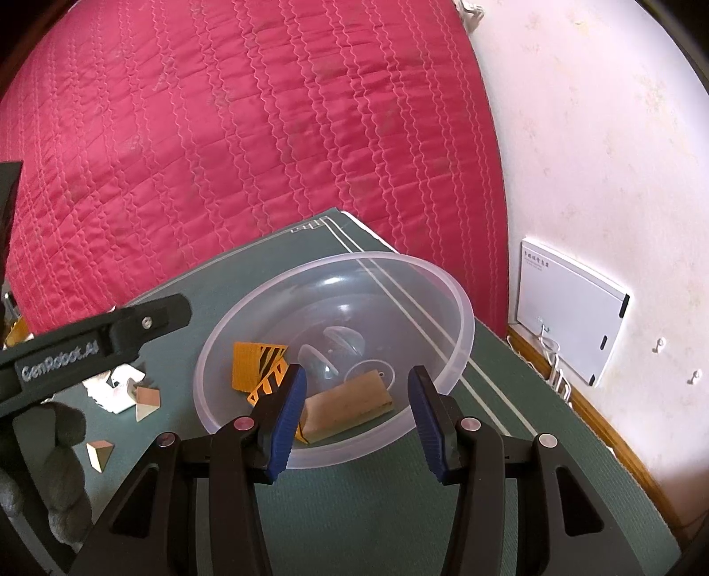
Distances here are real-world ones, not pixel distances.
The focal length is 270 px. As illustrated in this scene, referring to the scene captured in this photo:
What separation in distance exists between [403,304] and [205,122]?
55.9 centimetres

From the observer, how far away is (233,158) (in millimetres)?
489

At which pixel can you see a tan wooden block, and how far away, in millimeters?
[350, 406], 162 millimeters

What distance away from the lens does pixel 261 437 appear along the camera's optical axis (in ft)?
0.23

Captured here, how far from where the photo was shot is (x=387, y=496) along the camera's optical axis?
0.12 meters

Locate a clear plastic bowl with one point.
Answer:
(461, 310)

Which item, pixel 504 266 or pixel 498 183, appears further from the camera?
pixel 504 266

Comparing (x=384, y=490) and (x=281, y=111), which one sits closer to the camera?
(x=384, y=490)

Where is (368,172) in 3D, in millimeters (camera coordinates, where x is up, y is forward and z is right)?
(293, 581, 29)

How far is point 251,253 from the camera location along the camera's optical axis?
0.51 m

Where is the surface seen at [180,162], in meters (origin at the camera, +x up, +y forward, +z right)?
(0.301, 0.454, -0.384)

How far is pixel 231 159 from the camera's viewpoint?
49.0 cm

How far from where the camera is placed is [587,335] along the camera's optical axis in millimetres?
558

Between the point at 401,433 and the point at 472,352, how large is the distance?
100mm

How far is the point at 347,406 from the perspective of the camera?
16.2cm

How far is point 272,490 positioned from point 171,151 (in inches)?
25.22

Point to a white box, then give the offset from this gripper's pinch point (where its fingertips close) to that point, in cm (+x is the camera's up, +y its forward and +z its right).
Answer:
[572,306], offset (1.9, 46.7, 61.2)

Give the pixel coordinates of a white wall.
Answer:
(598, 155)

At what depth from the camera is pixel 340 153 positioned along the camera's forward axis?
1.793 ft

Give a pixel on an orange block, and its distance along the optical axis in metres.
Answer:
(248, 366), 0.208 metres

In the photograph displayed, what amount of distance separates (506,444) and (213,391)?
0.20 meters

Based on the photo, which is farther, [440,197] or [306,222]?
[440,197]
